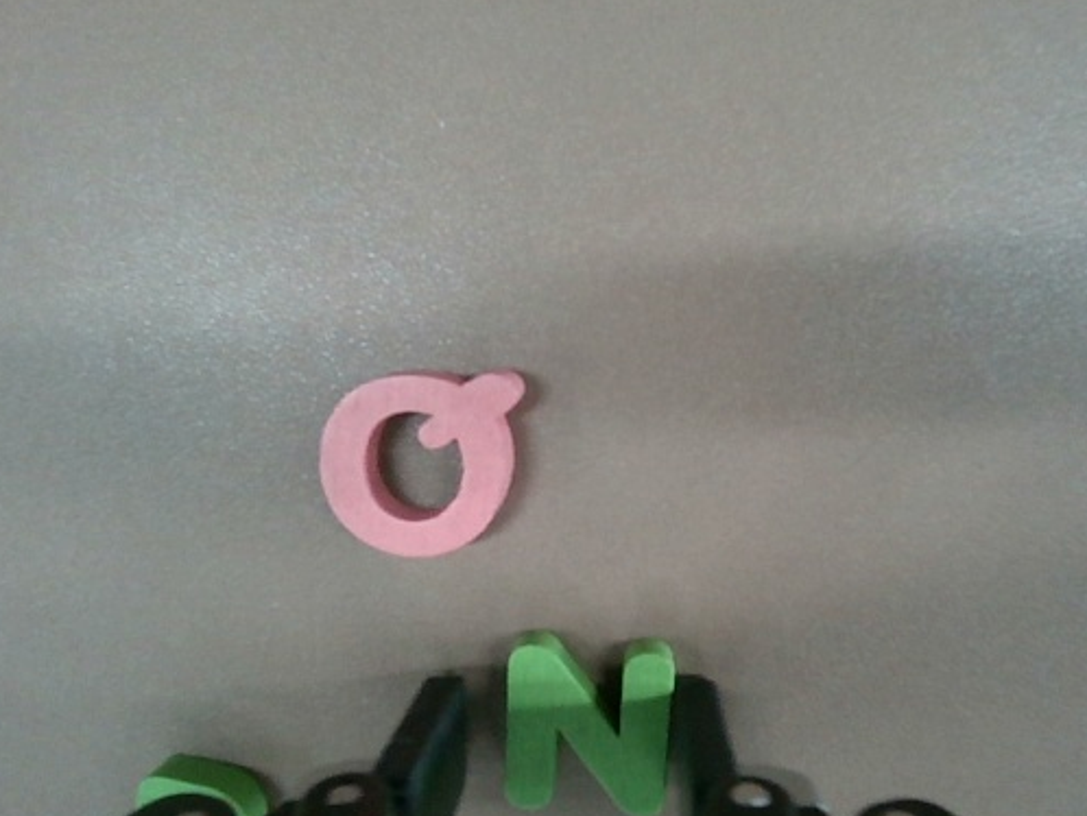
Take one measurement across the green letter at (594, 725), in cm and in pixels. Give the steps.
Real size ~ 2.9 cm
Edge pixels: (508, 720), (669, 730)
Size in the image = sqrt((669 - 508)**2 + (730 - 720)**2) = 161 px
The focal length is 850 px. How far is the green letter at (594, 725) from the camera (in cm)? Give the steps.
Depth = focal length * real size / size in the image = 850 * 2.9 / 161 = 15.3 cm
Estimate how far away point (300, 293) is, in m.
0.150
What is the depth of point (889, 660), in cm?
15.3
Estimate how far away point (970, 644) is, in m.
0.152
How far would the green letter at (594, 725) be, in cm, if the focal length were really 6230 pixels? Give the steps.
Depth = focal length * real size / size in the image = 6230 * 2.9 / 161 = 112.2 cm
